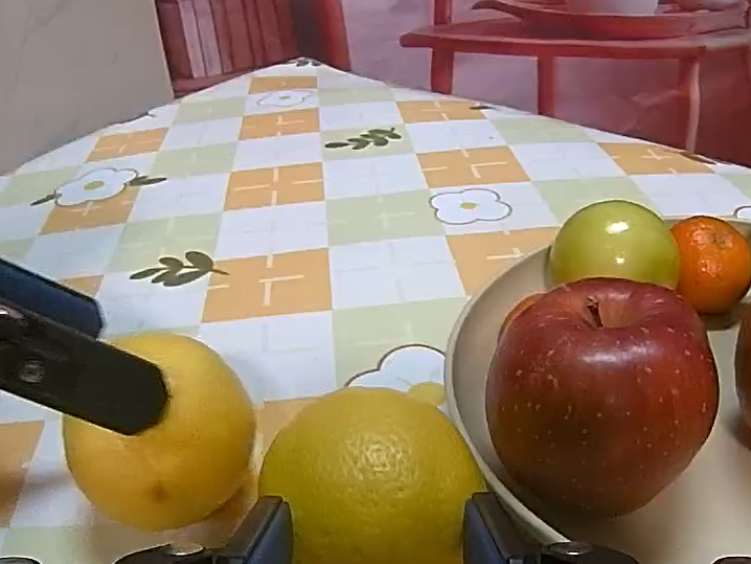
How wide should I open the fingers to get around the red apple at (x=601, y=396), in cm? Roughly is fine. 6 cm
